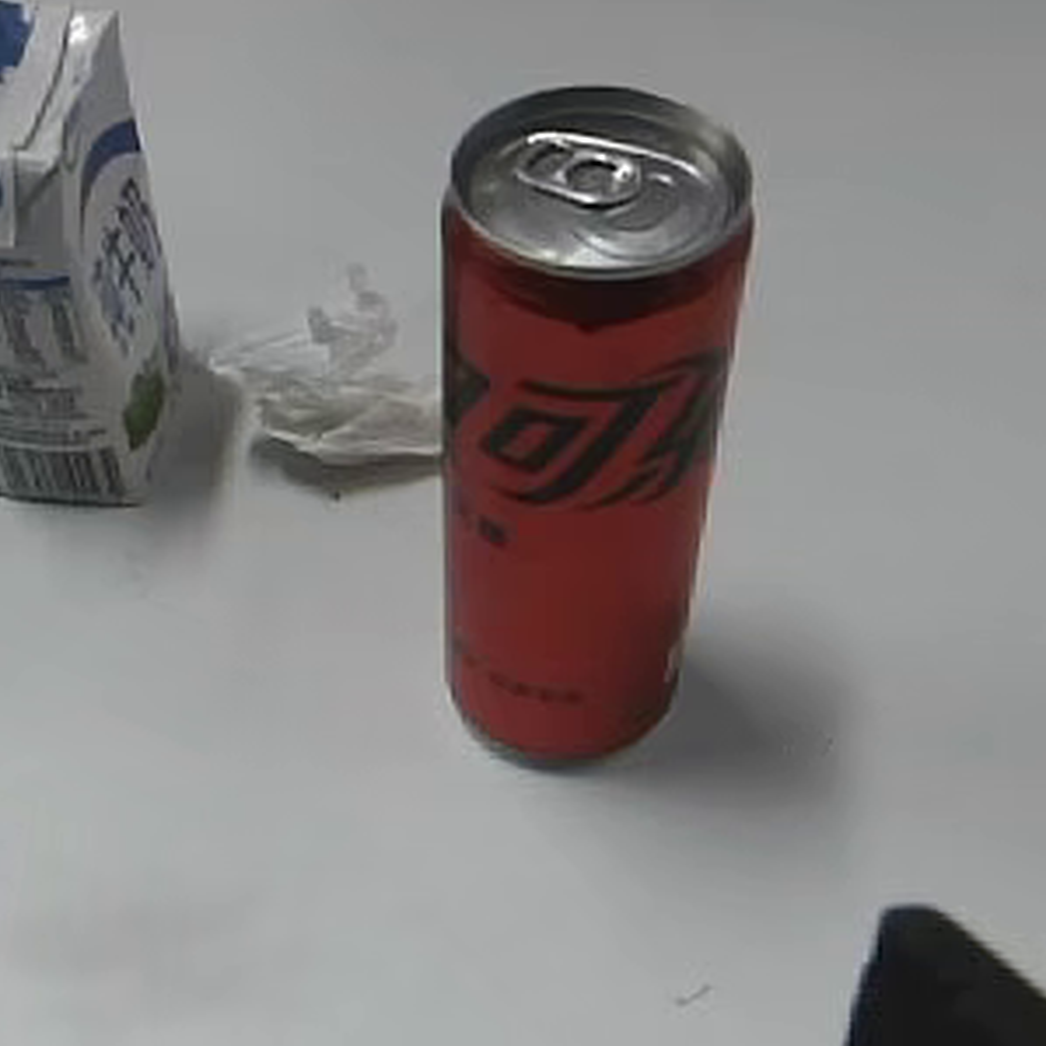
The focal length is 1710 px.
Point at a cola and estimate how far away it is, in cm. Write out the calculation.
Pixel: (582, 435)
Endpoints: (442, 428), (718, 428)
Apparent size = 718 − 442 = 276 px
Actual size ≈ 5.4 cm
Distance = focal length × actual size / apparent size = 1710 × 5.4 / 276 = 33.5 cm
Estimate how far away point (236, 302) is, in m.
0.508
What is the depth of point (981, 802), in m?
0.393
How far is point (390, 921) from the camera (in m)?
0.376
